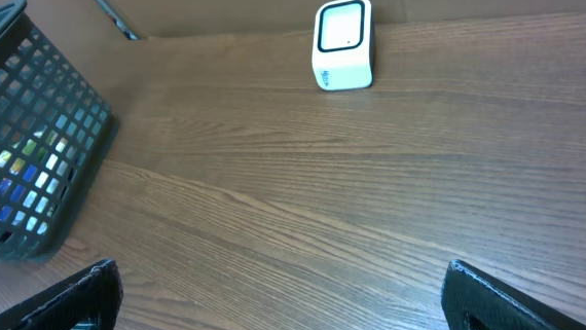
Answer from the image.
Input: Quick one: depth of pixel [68, 72] (cm)?
Output: Approximately 60.9 centimetres.
Input: Which one is deeper in the image, pixel [376, 127] or pixel [487, 152]?
Output: My answer is pixel [376, 127].
Input: Does pixel [560, 118] or pixel [517, 280] sit farther from the camera?
Output: Pixel [560, 118] is the more distant one.
Input: What's the camera's distance to pixel [579, 295] (cm)?
Output: 31.0 centimetres or so.
Input: What is the direct line distance between pixel [517, 280] and pixel [376, 127] (cm)?
Output: My estimate is 24.4 centimetres.
Input: From where this photo was taken, how far away is pixel [216, 170] (cm)?
Output: Around 55.3 centimetres.
Input: From pixel [579, 295], how far is pixel [560, 118] (cm)?
Output: Around 20.1 centimetres.
